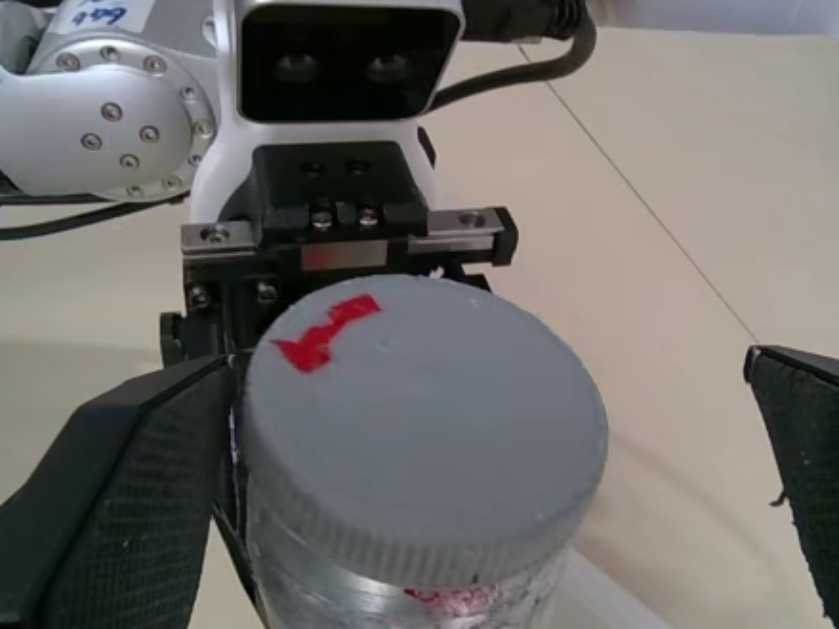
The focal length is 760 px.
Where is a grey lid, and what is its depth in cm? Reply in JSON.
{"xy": [422, 426], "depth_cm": 9.2}
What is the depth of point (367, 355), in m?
0.10
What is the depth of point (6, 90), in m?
0.21
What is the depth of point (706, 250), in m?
0.49
